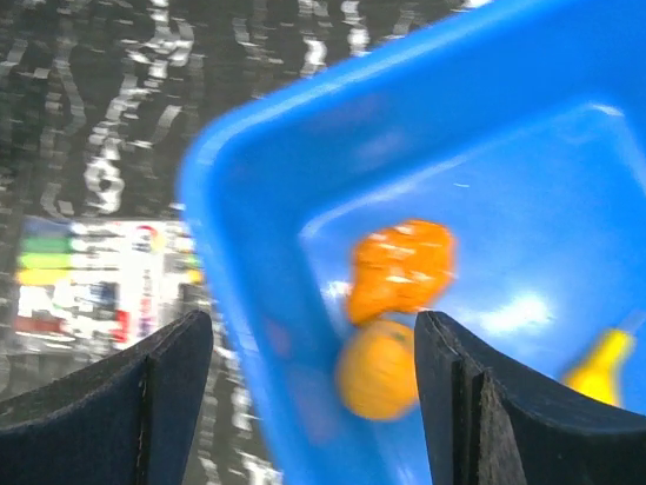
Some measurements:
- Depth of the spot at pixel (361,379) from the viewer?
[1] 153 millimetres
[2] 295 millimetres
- 2
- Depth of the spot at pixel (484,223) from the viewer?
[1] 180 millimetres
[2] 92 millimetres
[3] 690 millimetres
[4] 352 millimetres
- 4
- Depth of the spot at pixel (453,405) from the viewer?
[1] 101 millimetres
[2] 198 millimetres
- 1
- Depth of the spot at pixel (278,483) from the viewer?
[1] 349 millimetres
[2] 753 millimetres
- 1
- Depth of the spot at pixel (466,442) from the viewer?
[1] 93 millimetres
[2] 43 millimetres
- 1
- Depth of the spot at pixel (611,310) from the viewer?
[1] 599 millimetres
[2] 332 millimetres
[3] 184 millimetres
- 2
